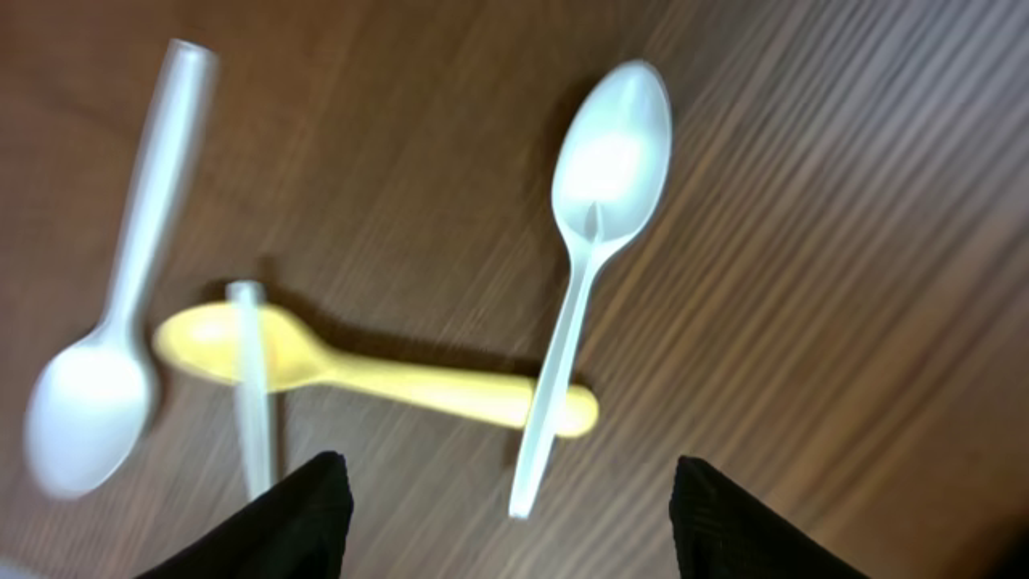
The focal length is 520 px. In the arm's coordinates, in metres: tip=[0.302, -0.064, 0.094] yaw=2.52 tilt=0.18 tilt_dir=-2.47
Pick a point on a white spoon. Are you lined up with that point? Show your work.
White spoon: pixel (616, 150)
Spot straight below the gripper: (497, 309)
Offset right in the picture ≈ 0.040 m
Offset up in the picture ≈ 0.058 m
Picture right, in the arm's axes = (cos(yaw), sin(yaw)) = (cos(2.52), sin(2.52)) = (-0.813, 0.582)
Picture up, in the arm's axes = (-sin(yaw), cos(yaw)) = (-0.582, -0.813)
Move = offset right * picture right + offset up * picture up = 0.040 * (-0.813, 0.582) + 0.058 * (-0.582, -0.813) = (-0.066, -0.024) m
Target = tip + move = (0.302, -0.064) + (-0.066, -0.024) = (0.236, -0.088) m
Length of the move = sqrt((-0.066)^2 + (-0.024)^2) = 0.070 m
Lined up (within 0.02 m)? 0.070 >= 0.02, so no
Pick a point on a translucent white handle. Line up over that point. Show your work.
Translucent white handle: pixel (172, 131)
Spot straight below the gripper: (497, 309)
Offset right in the picture ≈ -0.110 m
Offset up in the picture ≈ 0.064 m
Picture right, in the arm's axes = (cos(yaw), sin(yaw)) = (cos(2.52), sin(2.52)) = (-0.813, 0.582)
Picture up, in the arm's axes = (-sin(yaw), cos(yaw)) = (-0.582, -0.813)
Move = offset right * picture right + offset up * picture up = -0.110 * (-0.813, 0.582) + 0.064 * (-0.582, -0.813) = (0.052, -0.116) m
Target = tip + move = (0.302, -0.064) + (0.052, -0.116) = (0.354, -0.180) m
Length of the move = sqrt(0.052^2 + (-0.116)^2) = 0.127 m
Lined up before moving (within 0.02 m)? 0.127 >= 0.02, so no
